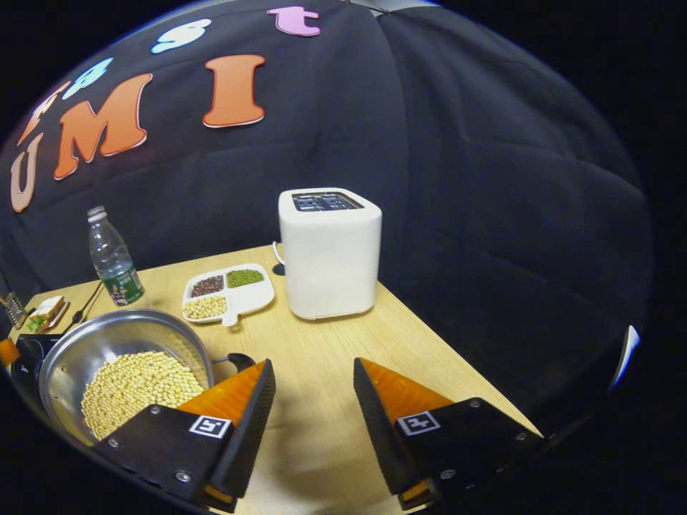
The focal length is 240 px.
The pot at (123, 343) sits 17.6 cm from the camera.
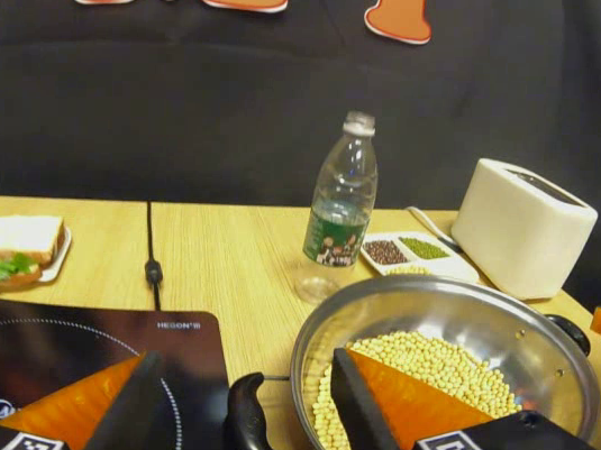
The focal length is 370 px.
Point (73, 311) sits 23.7 cm from the camera.
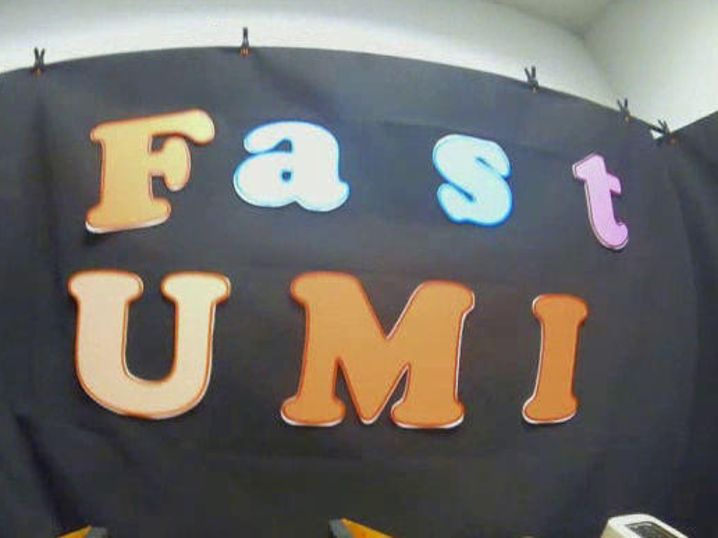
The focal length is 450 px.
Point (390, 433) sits 83.4 cm from the camera.
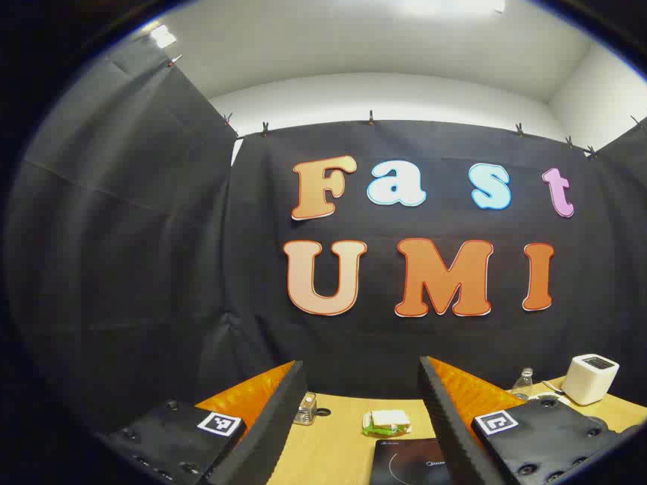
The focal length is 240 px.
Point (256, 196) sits 111.7 cm from the camera.
